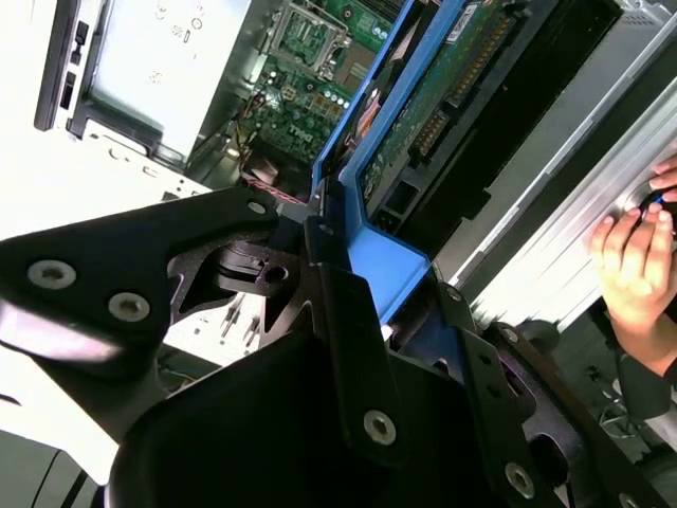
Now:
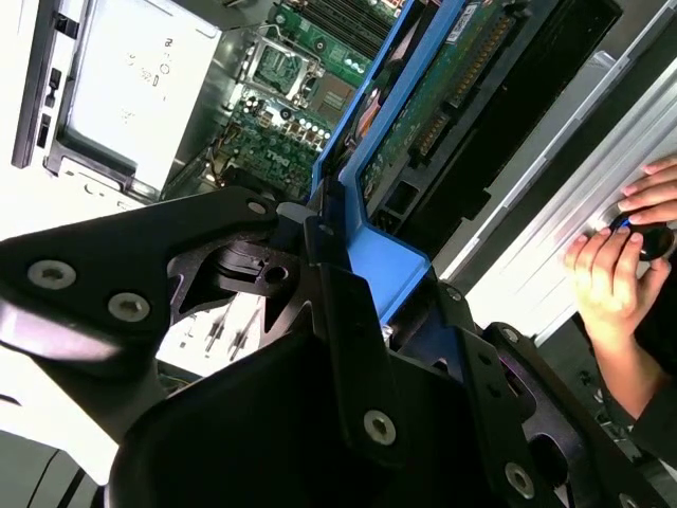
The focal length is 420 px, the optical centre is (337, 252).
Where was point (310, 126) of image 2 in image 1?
[335, 99]
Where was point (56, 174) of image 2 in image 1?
[80, 137]
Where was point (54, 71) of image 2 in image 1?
[81, 24]
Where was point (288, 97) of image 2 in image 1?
[313, 69]
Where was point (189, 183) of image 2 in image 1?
[211, 157]
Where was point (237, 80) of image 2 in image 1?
[260, 51]
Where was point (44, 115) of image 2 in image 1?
[69, 74]
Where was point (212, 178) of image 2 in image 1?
[234, 152]
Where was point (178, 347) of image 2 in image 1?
[192, 334]
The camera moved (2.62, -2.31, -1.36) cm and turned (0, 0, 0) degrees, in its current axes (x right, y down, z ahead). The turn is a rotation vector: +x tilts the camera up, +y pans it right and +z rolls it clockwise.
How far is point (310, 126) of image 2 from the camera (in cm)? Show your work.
Same point in image 1: (335, 99)
Lens distortion: small
With the camera's turn undone = (335, 99) rotated by (0, 0, 0) degrees = (335, 99)
Parallax in y = 99 - 126 = -27 px
Pixels from centre = 99 - 252 = -153 px
Depth = (focal length × move down - pixels from centre × move ahead) / parallax = (420 × (-2.31) - (-153) × (-1.36)) / (-27) = (-970.2 - 208.08) / (-27) = -1178.28 / (-27) = 43.6 cm
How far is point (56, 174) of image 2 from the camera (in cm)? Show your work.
Same point in image 1: (80, 137)
Lens distortion: small
With the camera's turn undone = (80, 137) rotated by (0, 0, 0) degrees = (80, 137)
Parallax in y = 137 - 174 = -37 px
Pixels from centre = 137 - 252 = -115 px
Depth = (focal length × move down - pixels from centre × move ahead) / parallax = (420 × (-2.31) - (-115) × (-1.36)) / (-37) = (-970.2 - 156.4) / (-37) = -1126.6 / (-37) = 30.4 cm
